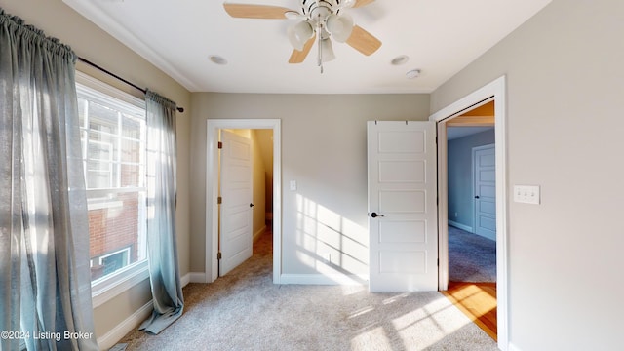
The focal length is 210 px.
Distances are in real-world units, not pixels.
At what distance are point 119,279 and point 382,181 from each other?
8.64ft

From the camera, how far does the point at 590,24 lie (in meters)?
1.14

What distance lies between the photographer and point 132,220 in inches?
78.0

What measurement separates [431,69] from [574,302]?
205 cm

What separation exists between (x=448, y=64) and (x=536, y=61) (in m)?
0.76

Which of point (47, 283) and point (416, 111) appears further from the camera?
point (416, 111)

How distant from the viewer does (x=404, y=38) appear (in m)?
1.70

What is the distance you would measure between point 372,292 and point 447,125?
2219mm

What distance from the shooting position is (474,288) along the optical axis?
101 inches

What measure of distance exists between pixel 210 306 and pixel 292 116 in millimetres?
2297

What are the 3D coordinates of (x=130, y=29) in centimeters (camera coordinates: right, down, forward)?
(-139, -112, 164)

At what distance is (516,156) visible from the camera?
1.55 metres

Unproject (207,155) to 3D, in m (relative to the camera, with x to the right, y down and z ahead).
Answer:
(-1.33, -0.25, 2.72)

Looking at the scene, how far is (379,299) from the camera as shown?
7.60 ft

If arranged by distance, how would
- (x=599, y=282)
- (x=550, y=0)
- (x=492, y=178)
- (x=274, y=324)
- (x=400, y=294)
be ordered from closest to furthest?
(x=599, y=282)
(x=550, y=0)
(x=274, y=324)
(x=400, y=294)
(x=492, y=178)

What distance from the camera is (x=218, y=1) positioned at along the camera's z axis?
1360mm

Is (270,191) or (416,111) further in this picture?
(270,191)

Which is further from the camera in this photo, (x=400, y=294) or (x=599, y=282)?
(x=400, y=294)

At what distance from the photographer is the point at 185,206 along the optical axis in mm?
2637

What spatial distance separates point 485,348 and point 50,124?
10.8 ft

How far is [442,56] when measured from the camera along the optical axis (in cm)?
193

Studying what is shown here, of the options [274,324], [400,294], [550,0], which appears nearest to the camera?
[550,0]

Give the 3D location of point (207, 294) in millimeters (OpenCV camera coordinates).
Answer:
(-1176, 1340, 2398)
